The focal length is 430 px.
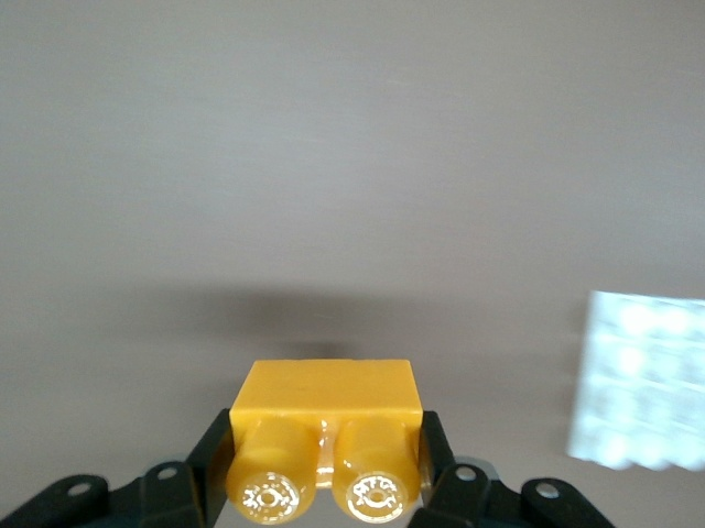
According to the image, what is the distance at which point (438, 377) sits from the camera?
298 mm

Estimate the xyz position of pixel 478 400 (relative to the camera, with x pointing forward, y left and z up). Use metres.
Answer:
(0.305, -0.088, -0.095)

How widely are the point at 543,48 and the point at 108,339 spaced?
33.8 centimetres

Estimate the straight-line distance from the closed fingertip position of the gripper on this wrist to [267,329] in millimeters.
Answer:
123

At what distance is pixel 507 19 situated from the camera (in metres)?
0.279

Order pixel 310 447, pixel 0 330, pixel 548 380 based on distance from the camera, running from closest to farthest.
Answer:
pixel 310 447 → pixel 0 330 → pixel 548 380

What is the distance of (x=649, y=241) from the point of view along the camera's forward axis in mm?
313

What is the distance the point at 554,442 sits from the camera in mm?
319

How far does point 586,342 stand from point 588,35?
0.216 m

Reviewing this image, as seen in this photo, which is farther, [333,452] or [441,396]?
[441,396]

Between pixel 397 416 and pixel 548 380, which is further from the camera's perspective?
pixel 548 380

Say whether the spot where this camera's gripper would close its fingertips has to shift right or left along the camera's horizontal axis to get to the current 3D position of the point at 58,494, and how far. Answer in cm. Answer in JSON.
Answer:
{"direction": "left", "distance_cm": 6.0}

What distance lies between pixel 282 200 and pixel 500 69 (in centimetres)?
16.9

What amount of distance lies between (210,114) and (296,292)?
4.75 inches

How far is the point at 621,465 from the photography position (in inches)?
12.54

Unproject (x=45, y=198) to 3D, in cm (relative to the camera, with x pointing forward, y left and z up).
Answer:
(24.8, 18.2, 4.1)

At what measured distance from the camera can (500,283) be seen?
29.8 centimetres

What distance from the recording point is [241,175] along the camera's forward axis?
0.264m

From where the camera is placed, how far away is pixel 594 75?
0.959 ft

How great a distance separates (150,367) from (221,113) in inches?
6.44

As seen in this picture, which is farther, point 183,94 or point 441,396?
point 441,396

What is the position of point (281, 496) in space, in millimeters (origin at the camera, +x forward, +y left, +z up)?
(118, 21, -64)

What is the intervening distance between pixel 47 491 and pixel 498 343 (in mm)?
266

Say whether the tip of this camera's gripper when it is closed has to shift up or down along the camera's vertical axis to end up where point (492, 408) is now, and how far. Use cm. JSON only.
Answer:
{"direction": "down", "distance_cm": 3.9}

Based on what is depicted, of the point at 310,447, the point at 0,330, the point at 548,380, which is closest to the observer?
the point at 310,447

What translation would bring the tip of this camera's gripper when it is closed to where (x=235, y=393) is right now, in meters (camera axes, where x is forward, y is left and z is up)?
(0.112, 0.068, -0.019)

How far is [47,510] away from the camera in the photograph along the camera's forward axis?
3.78 inches
